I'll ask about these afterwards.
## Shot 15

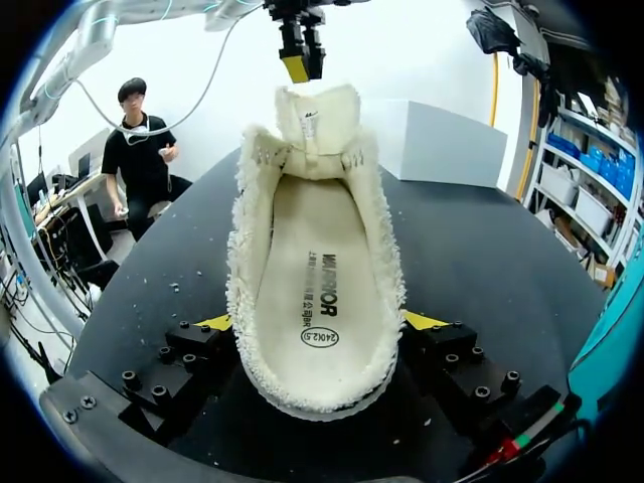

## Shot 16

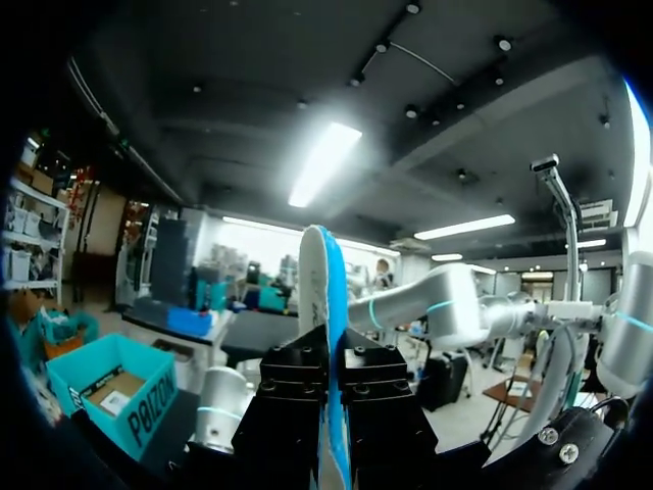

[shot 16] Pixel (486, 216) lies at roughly 325 cm from the camera.
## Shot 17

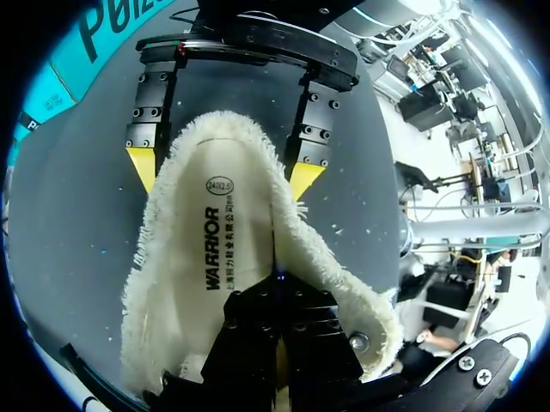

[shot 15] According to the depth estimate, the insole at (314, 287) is 11 cm from the camera.
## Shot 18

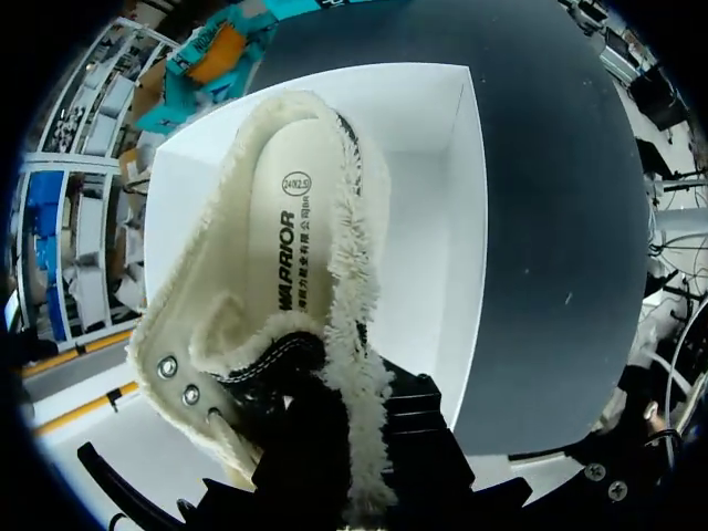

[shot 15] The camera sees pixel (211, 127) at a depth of 128 cm.
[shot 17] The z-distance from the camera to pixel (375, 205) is 19 cm.
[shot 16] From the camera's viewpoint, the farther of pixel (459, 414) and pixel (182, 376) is pixel (459, 414).
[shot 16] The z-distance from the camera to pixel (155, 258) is 136 cm.
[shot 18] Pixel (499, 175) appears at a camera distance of 21 cm.
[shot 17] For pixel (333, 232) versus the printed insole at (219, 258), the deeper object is pixel (333, 232).
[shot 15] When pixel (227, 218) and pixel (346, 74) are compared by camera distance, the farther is pixel (346, 74).
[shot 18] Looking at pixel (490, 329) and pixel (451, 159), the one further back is pixel (490, 329).
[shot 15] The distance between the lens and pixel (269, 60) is 102 cm.
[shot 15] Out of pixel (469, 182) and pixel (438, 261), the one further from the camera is pixel (469, 182).
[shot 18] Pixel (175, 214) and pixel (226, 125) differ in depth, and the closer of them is pixel (226, 125).
